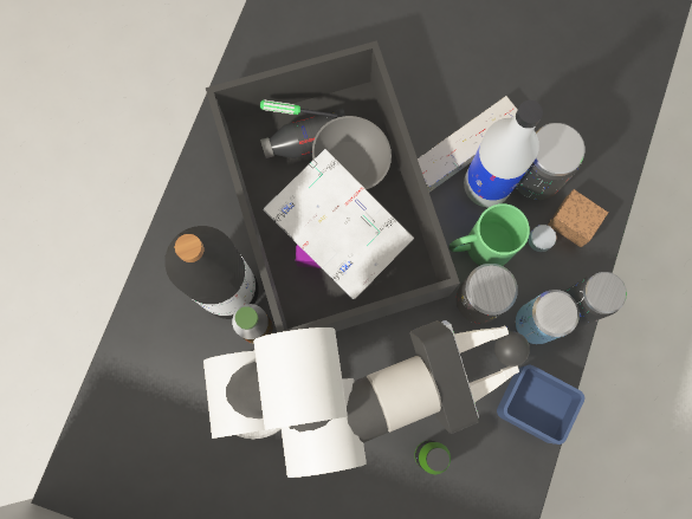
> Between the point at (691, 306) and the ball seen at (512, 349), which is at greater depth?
The point at (691, 306)
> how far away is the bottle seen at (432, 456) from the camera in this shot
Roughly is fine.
103cm
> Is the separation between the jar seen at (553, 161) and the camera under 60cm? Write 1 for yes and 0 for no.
0
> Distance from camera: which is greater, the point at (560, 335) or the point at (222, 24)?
The point at (222, 24)
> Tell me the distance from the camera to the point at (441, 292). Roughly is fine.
112cm
